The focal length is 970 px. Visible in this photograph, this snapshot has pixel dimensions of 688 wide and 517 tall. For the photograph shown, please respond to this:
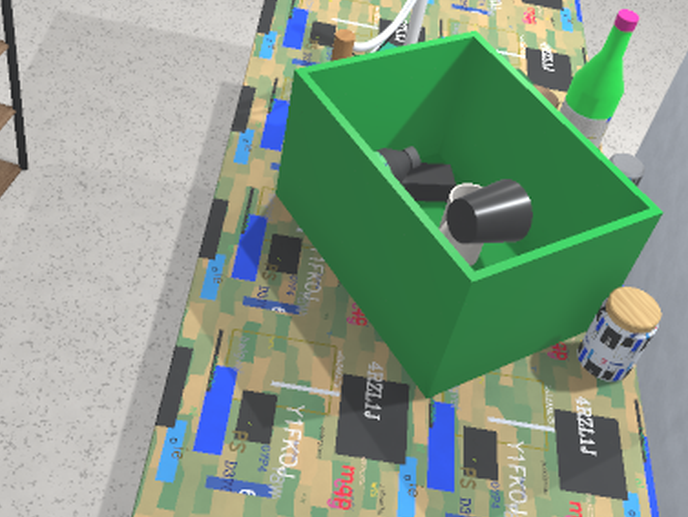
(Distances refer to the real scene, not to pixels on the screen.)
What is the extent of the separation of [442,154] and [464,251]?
241 mm

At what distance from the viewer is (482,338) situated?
3.839 feet

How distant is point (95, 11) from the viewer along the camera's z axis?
8.936ft

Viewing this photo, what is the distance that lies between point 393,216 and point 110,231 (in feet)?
3.811

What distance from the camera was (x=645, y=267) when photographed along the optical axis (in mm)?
2172

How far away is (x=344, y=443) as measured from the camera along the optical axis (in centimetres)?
114.3

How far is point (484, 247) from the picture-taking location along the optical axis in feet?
4.635

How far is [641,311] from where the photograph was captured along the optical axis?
3.982 feet

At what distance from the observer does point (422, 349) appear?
3.882 feet

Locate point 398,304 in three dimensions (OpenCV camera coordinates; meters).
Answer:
(0.069, 0.057, 1.202)

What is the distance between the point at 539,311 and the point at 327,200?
1.027 feet

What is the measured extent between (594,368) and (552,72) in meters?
0.696

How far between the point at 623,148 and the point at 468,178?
1.348 meters

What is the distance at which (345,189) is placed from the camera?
1237mm

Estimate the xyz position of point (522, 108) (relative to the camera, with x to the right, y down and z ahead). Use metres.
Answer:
(0.247, -0.206, 1.343)

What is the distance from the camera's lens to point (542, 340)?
127.5cm

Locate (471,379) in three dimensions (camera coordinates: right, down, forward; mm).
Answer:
(165, 155, 1239)
